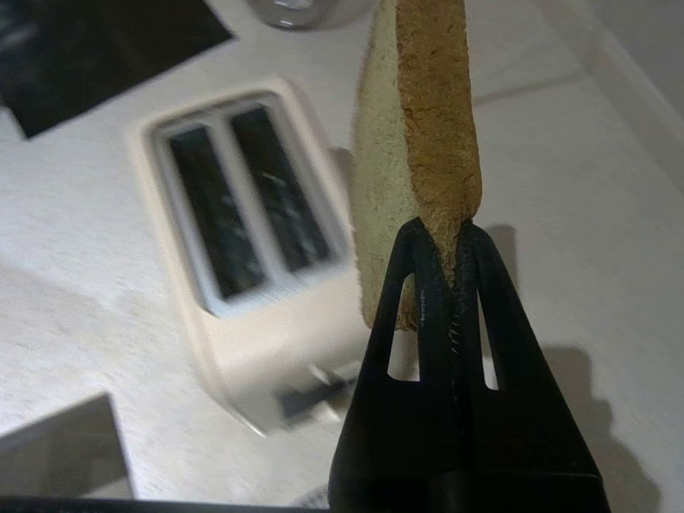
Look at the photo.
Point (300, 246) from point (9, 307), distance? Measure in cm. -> 32.7 cm
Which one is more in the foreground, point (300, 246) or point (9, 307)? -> Going with point (300, 246).
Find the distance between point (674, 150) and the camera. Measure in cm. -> Close to 50.3 cm.
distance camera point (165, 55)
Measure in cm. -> Point (165, 55) sits about 60.5 cm away.
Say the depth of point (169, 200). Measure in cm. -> The depth is 33.2 cm.
